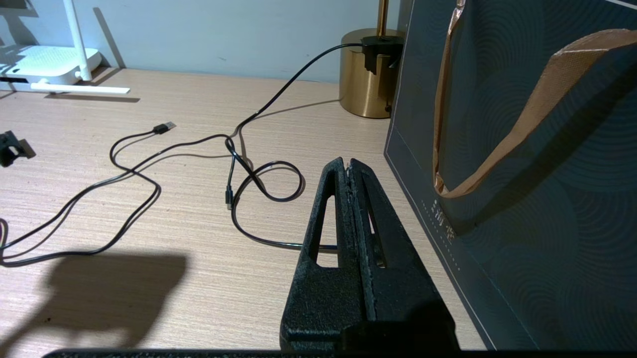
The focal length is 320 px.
<question>Estimate depth: the point at [237, 123].
[a] 27.3cm
[b] 13.8cm
[c] 54.0cm</question>
<answer>c</answer>
<question>What distance is the point at [517, 94] from the camera at?
[a] 72.9cm
[b] 39.4cm
[c] 21.3cm
[d] 134.8cm</question>
<answer>c</answer>
<question>Which is more close to camera, the point at [146, 328] or the point at [69, 152]?
[a] the point at [146, 328]
[b] the point at [69, 152]</question>
<answer>a</answer>
